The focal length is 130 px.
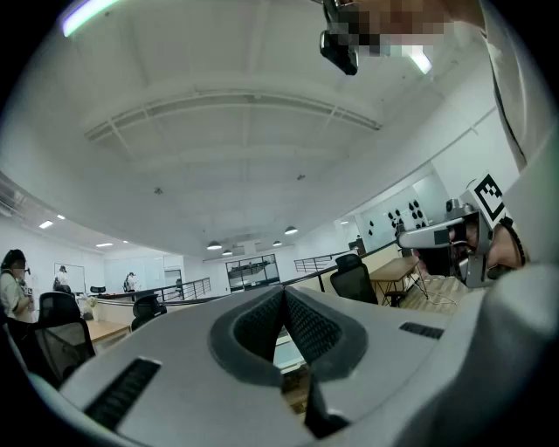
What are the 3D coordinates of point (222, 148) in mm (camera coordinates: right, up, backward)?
(-1232, 1532, -2415)

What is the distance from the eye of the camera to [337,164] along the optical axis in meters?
3.740

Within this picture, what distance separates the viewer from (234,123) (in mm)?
1959

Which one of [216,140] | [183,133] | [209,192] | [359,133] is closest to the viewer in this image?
[183,133]

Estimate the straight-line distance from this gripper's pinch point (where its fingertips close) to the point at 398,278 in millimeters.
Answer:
1712

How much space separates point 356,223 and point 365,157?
3.085 m

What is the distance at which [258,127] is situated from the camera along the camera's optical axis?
7.111ft

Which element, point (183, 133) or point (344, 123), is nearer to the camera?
point (183, 133)

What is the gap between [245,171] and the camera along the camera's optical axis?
3250 mm

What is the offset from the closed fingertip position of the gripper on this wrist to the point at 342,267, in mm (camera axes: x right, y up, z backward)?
(654, -439, -1199)

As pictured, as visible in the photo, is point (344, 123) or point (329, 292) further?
point (344, 123)

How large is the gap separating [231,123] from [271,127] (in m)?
0.741

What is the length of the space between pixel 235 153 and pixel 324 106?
6.550 ft

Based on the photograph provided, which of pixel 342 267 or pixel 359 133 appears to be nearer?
pixel 342 267

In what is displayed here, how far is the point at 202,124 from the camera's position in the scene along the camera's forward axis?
69.59 inches

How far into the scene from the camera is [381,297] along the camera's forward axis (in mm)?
1387

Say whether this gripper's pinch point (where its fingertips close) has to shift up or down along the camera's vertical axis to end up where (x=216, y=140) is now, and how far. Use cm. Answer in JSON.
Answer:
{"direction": "up", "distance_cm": 164.7}

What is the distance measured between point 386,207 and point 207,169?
19.430 feet

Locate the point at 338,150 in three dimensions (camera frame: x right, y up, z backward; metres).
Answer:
(1.547, 1.946, -3.169)

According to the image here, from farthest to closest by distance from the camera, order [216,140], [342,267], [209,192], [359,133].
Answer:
1. [209,192]
2. [359,133]
3. [216,140]
4. [342,267]

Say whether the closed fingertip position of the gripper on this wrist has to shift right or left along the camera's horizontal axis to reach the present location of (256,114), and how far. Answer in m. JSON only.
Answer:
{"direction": "left", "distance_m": 0.443}

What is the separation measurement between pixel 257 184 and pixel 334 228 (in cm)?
326.8

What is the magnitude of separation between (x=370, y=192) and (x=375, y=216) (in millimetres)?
2410

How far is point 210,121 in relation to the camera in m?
1.779

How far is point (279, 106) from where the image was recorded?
5.462 feet

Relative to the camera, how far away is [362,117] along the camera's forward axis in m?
1.974

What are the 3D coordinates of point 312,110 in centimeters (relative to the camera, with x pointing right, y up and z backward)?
(52.4, 190.2, -181.9)
